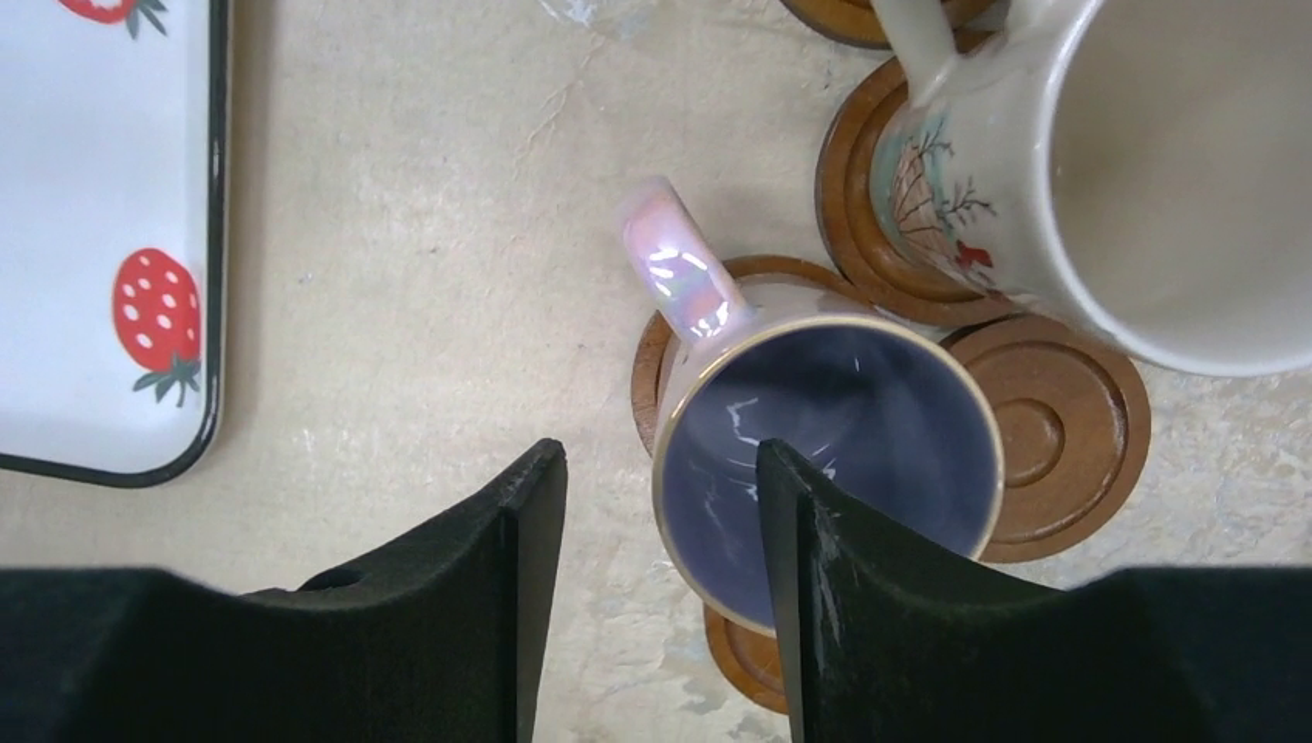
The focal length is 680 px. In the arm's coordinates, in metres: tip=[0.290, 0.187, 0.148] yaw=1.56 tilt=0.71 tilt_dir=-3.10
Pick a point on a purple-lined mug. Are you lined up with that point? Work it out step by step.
Purple-lined mug: at (794, 367)
Where the gripper would land, going straight down: (680, 359)
Gap right in the picture: about 0.045 m
Gap up in the picture: about 0.000 m
Picture right, in the arm's axes = (cos(yaw), sin(yaw)) = (cos(1.56), sin(1.56)) = (0.011, 1.000)
Picture up, in the arm's axes = (-sin(yaw), cos(yaw)) = (-1.000, 0.011)
Move = gap right * picture right + gap up * picture up = 0.045 * (0.011, 1.000) + 0.000 * (-1.000, 0.011) = (0.000, 0.045) m
New position = tip + move = (0.290, 0.187) + (0.000, 0.045) = (0.290, 0.232) m
Distance to move = sqrt(0.000^2 + 0.045^2) = 0.045 m
Lined up (within 0.02 m)? 0.045 >= 0.02, so no
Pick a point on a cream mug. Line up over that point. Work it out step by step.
Cream mug: at (1091, 169)
Where the gripper would land, going straight down: (680, 359)
Gap right in the picture: about 0.145 m
Gap up in the picture: about 0.073 m
Picture right, in the arm's axes = (cos(yaw), sin(yaw)) = (cos(1.56), sin(1.56)) = (0.011, 1.000)
Picture up, in the arm's axes = (-sin(yaw), cos(yaw)) = (-1.000, 0.011)
Move = gap right * picture right + gap up * picture up = 0.145 * (0.011, 1.000) + 0.073 * (-1.000, 0.011) = (-0.071, 0.146) m
New position = tip + move = (0.290, 0.187) + (-0.071, 0.146) = (0.219, 0.333) m
Distance to move = sqrt((-0.071)^2 + 0.146^2) = 0.162 m
Already lined up (within 0.02 m)? 0.162 >= 0.02, so no
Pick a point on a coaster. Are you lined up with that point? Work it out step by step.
Coaster: at (1059, 383)
Where the gripper would land, going straight down: (680, 359)
Gap right in the picture: about 0.158 m
Gap up in the picture: about -0.009 m
Picture right, in the arm's axes = (cos(yaw), sin(yaw)) = (cos(1.56), sin(1.56)) = (0.011, 1.000)
Picture up, in the arm's axes = (-sin(yaw), cos(yaw)) = (-1.000, 0.011)
Move = gap right * picture right + gap up * picture up = 0.158 * (0.011, 1.000) + (-0.009) * (-1.000, 0.011) = (0.011, 0.158) m
New position = tip + move = (0.290, 0.187) + (0.011, 0.158) = (0.301, 0.345) m
Distance to move = sqrt(0.011^2 + 0.158^2) = 0.158 m
Lined up (within 0.02 m)? 0.158 >= 0.02, so no
